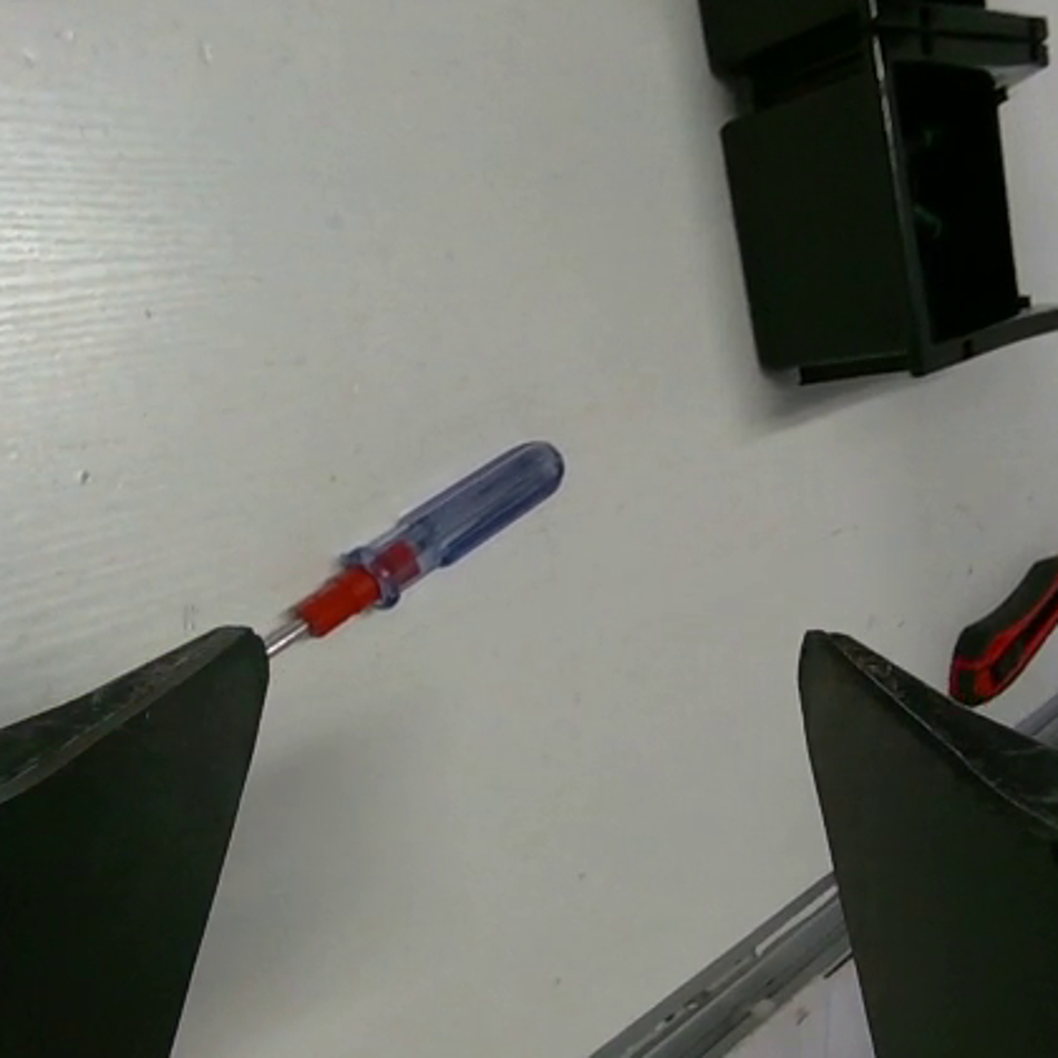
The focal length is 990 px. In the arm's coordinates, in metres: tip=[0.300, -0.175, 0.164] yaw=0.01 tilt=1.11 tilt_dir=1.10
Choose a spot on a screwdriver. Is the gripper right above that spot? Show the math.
Screwdriver: pixel (434, 535)
Spot straight below the gripper: (165, 620)
Offset right in the picture ≈ 0.073 m
Offset up in the picture ≈ 0.023 m
Picture right, in the arm's axes = (cos(yaw), sin(yaw)) = (cos(0.01), sin(0.01)) = (1.000, 0.010)
Picture up, in the arm's axes = (-sin(yaw), cos(yaw)) = (-0.010, 1.000)
Move = offset right × picture right + offset up × picture up = 0.073 × (1.000, 0.010) + 0.023 × (-0.010, 1.000) = (0.073, 0.024) m
New position = tip + move = (0.300, -0.175) + (0.073, 0.024) = (0.373, -0.151) m
Distance to move = √(0.073² + 0.024²) = 0.077 m
Lined up (within 0.02 m)? 0.077 ≥ 0.02, so no
